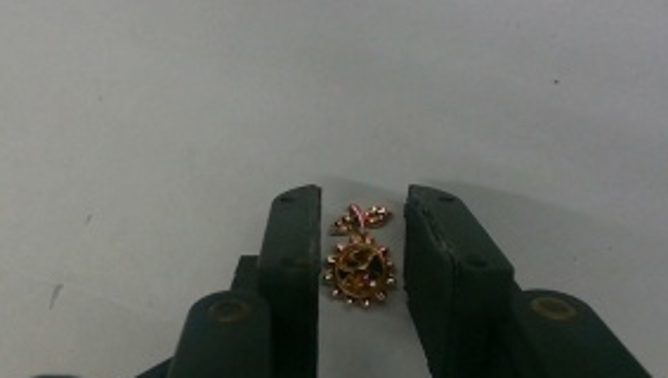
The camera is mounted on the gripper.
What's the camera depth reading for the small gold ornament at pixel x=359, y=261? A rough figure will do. approx. 0.09 m
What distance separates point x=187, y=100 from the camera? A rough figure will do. approx. 0.12 m
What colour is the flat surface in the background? The surface is light grey.
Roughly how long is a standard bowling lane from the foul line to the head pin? A standard bowling lane is about 18 metres (60 feet) from the foul line to the head pin.
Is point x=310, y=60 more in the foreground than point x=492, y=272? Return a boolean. false
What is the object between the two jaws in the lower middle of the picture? It is a small, shiny ornament with a round, flower-like part and a leaf-like part above it.
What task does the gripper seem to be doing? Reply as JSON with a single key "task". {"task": "picking up or placing a small item on a flat surface"}
